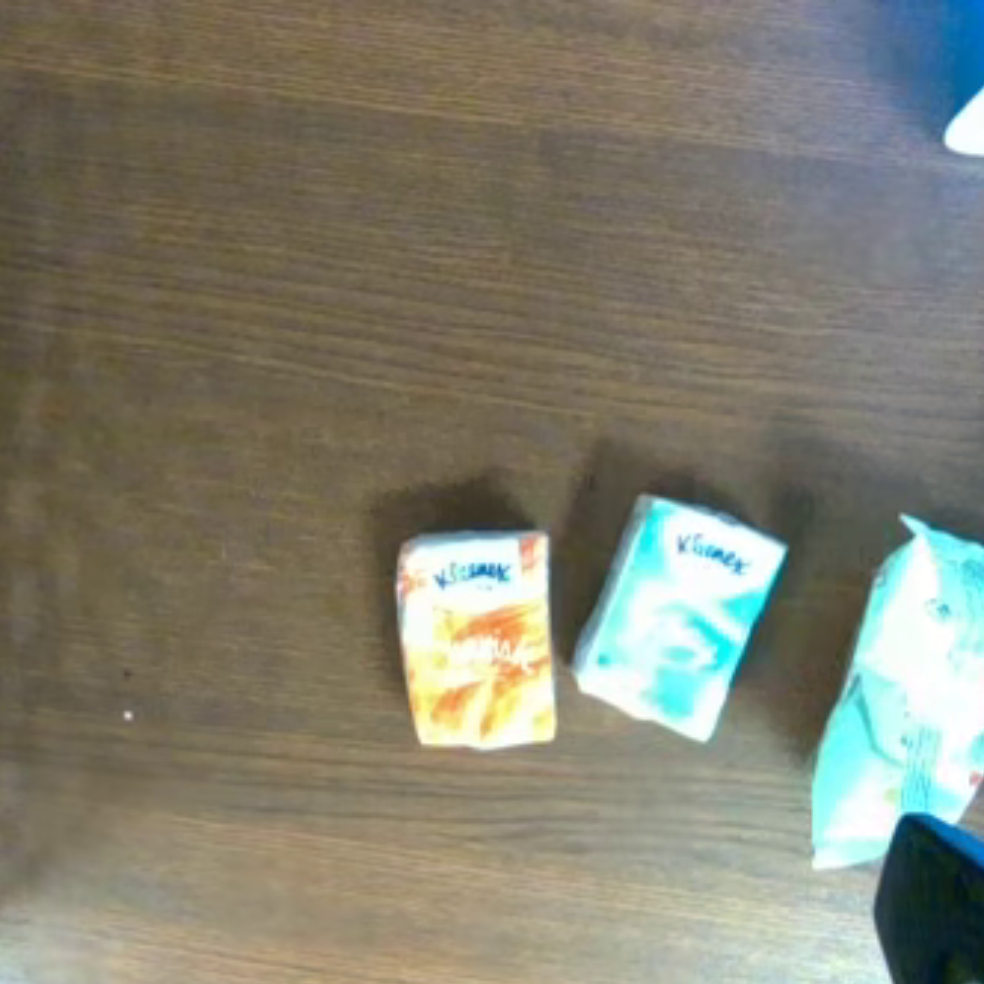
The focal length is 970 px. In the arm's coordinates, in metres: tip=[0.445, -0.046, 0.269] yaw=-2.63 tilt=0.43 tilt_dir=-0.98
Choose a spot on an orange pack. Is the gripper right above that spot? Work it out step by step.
Orange pack: pixel (472, 576)
Going straight down, the gripper lands at: (437, 613)
Offset right in the image: about 0.013 m
Offset up in the image: about 0.013 m
Image right, in the arm's axes = (cos(yaw), sin(yaw)) = (cos(-2.63), sin(-2.63)) = (-0.872, -0.490)
Image up, in the arm's axes = (-sin(yaw), cos(yaw)) = (0.490, -0.872)
Move = offset right * image right + offset up * image up = 0.013 * (-0.872, -0.490) + 0.013 * (0.490, -0.872) = (-0.005, -0.018) m
New position = tip + move = (0.445, -0.046) + (-0.005, -0.018) = (0.440, -0.064) m
Distance to move = sqrt((-0.005)^2 + (-0.018)^2) = 0.019 m
Lined up (within 0.02 m)? 0.019 < 0.02, so yes
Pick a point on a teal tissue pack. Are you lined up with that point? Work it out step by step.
Teal tissue pack: pixel (695, 564)
Going straight down, the gripper lands at: (437, 613)
Offset right in the image: about 0.090 m
Offset up in the image: about 0.018 m
Image right, in the arm's axes = (cos(yaw), sin(yaw)) = (cos(-2.63), sin(-2.63)) = (-0.872, -0.490)
Image up, in the arm's axes = (-sin(yaw), cos(yaw)) = (0.490, -0.872)
Move = offset right * image right + offset up * image up = 0.090 * (-0.872, -0.490) + 0.018 * (0.490, -0.872) = (-0.070, -0.060) m
New position = tip + move = (0.445, -0.046) + (-0.070, -0.060) = (0.375, -0.106) m
Distance to move = sqrt((-0.070)^2 + (-0.060)^2) = 0.092 m
Lined up (within 0.02 m)? 0.092 >= 0.02, so no
